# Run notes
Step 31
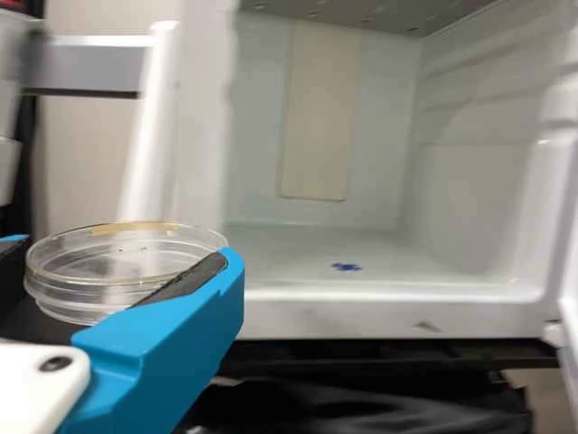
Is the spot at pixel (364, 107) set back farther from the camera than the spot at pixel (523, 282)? Yes
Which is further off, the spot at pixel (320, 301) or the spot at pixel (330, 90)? spot at pixel (330, 90)
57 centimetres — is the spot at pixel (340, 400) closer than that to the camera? Yes
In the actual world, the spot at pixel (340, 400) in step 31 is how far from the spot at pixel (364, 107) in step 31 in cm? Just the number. 40
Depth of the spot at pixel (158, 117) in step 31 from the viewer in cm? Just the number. 32
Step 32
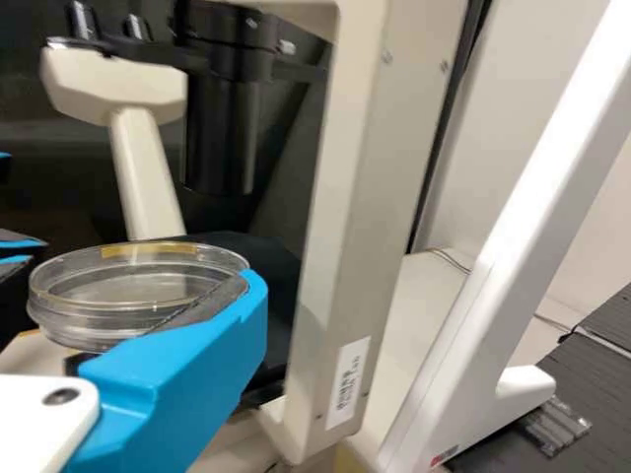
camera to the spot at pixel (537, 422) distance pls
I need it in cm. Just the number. 28
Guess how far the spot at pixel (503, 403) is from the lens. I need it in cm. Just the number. 25
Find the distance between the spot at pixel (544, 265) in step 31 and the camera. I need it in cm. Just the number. 35
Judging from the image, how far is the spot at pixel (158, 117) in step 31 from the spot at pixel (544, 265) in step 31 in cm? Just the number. 34
